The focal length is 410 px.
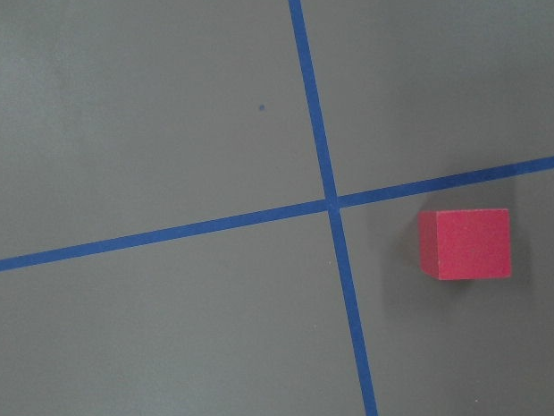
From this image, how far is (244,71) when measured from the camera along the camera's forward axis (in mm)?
357

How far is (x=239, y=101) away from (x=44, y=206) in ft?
0.650

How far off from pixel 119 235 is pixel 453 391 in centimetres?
31.6

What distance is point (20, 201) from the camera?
1.220 ft

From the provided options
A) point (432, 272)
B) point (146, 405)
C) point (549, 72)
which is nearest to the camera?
point (432, 272)

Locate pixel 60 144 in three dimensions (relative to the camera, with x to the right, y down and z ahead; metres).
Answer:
(-0.193, -0.057, 0.369)

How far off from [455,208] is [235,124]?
0.199 metres

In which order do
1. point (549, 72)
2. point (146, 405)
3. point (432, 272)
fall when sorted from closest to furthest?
point (432, 272), point (549, 72), point (146, 405)

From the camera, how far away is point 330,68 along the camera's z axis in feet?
1.157

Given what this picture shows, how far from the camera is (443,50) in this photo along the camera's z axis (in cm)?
34.6

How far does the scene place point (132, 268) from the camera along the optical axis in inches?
14.40

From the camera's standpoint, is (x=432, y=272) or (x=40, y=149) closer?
(x=432, y=272)

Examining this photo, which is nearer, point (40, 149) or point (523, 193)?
point (523, 193)

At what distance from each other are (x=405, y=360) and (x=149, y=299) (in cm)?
22.7

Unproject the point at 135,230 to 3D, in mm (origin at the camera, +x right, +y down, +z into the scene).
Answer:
(-125, 20, 365)

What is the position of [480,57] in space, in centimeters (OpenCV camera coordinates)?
(16.8, -12.4, 34.4)

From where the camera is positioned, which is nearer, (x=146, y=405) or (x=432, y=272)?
(x=432, y=272)

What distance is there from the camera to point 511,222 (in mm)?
344

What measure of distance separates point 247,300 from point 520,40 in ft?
1.031

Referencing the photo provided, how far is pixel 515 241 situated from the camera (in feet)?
1.128

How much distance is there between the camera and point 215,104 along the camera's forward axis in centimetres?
35.9

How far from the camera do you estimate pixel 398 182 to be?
0.350 metres

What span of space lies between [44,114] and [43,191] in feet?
0.228
